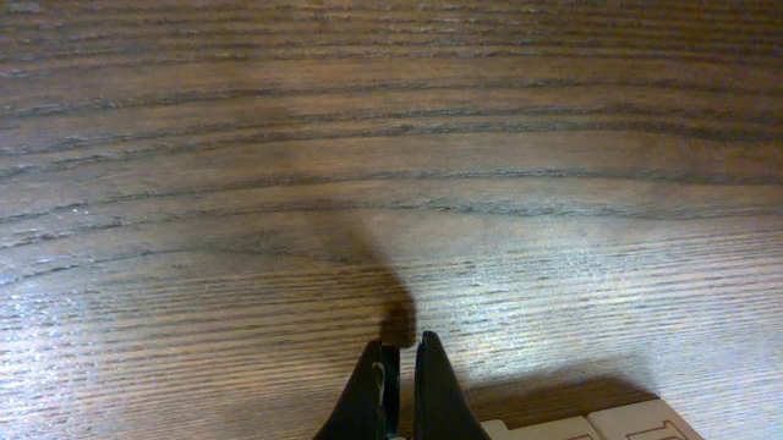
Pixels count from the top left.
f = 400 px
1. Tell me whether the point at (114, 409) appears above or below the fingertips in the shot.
below
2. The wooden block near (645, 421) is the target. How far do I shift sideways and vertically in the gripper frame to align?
8.2 centimeters right / 4.1 centimeters down
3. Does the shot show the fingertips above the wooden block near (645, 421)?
yes
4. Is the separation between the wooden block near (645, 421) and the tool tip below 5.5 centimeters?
no
